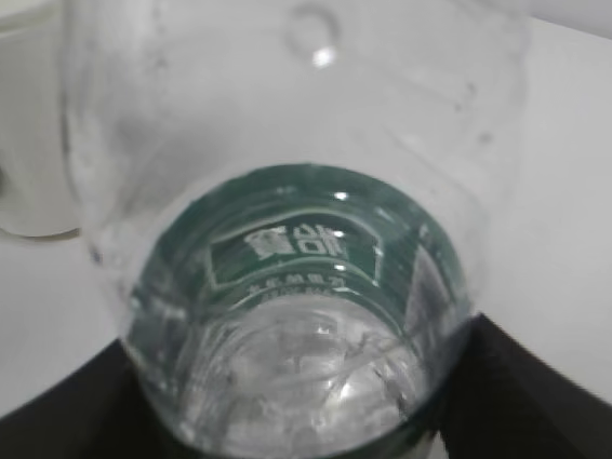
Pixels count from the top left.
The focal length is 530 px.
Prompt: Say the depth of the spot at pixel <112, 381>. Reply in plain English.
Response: About 84 millimeters from the camera.

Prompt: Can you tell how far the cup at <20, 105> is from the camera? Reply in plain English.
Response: Close to 168 millimeters.

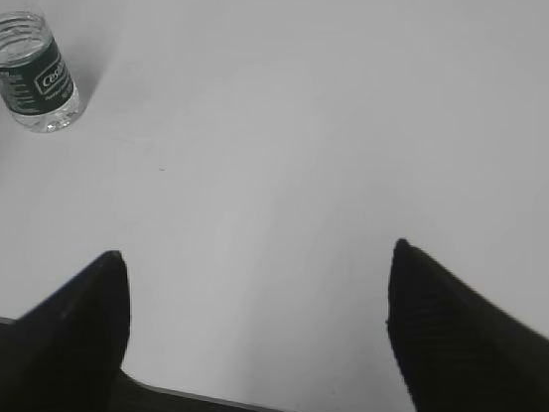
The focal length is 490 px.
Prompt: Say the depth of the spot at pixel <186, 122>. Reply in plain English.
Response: About 431 millimeters from the camera.

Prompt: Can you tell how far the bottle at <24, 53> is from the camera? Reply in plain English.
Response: Close to 355 millimeters.

